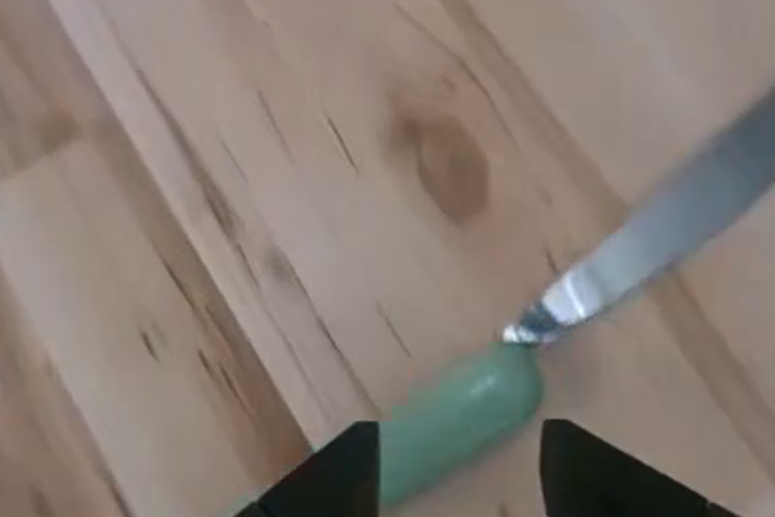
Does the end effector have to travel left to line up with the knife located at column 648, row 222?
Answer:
No.
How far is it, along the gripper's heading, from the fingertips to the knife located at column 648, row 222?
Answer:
6.3 centimeters.
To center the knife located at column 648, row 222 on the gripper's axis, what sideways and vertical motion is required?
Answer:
4.8 centimeters right, 2.8 centimeters up.
